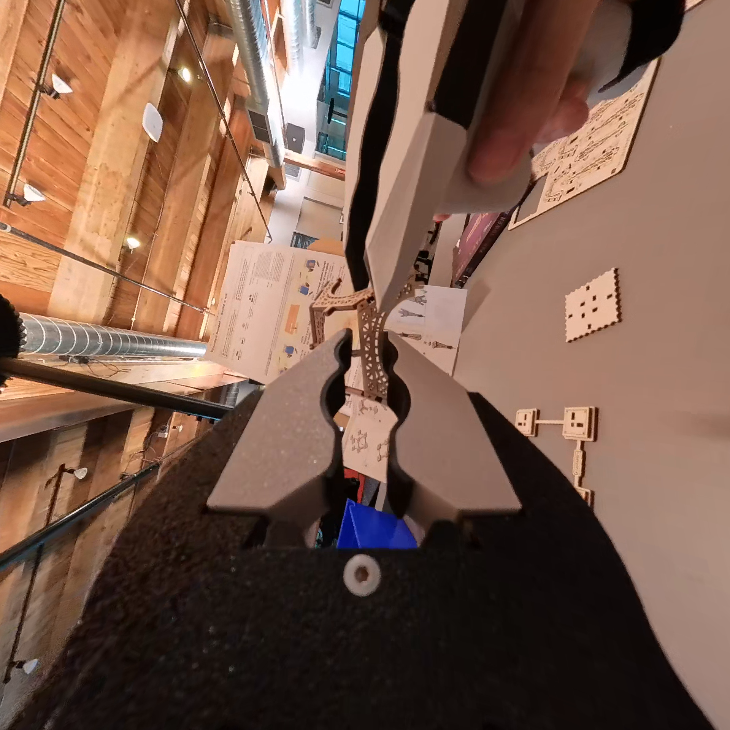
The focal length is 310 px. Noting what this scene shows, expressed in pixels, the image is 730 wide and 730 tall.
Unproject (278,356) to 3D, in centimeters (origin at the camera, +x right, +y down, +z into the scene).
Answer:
(-17.9, -1.8, 63.4)

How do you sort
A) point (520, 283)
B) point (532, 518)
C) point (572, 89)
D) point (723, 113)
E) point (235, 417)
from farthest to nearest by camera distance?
point (520, 283), point (723, 113), point (572, 89), point (235, 417), point (532, 518)

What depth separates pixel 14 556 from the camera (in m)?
2.543

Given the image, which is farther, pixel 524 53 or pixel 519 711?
pixel 524 53

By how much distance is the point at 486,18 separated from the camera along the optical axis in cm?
7.5

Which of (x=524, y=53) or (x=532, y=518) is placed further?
(x=524, y=53)

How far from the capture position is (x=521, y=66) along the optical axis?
9.1 cm

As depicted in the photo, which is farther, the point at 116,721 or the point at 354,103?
the point at 354,103

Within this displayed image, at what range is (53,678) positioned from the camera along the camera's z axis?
0.042 m

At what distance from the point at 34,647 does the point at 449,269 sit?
6.205 metres

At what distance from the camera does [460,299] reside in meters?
0.442

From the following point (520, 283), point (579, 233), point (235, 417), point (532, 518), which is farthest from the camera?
point (520, 283)

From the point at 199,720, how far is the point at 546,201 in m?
0.445

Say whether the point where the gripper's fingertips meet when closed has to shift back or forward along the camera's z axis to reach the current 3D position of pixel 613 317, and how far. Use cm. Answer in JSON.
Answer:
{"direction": "forward", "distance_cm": 7.4}

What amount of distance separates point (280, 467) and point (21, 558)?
448.7cm

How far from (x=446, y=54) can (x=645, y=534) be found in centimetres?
24.5

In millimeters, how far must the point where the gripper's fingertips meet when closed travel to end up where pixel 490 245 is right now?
394

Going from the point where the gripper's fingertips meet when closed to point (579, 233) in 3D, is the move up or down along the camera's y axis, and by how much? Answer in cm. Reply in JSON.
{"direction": "up", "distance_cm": 10.8}

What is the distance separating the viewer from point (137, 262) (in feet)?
12.572

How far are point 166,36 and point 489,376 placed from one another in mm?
4516

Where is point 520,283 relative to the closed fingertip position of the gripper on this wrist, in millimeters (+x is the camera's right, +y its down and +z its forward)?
(183, -81, 206)

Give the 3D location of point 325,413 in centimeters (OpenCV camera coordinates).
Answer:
(-1.1, 1.4, 8.8)

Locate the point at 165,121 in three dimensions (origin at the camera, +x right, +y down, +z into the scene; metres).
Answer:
(-2.404, -2.937, 3.700)

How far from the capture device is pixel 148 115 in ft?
9.302

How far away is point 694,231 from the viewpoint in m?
0.189

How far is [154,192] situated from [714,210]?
507.8cm

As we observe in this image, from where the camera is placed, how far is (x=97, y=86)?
2767 millimetres
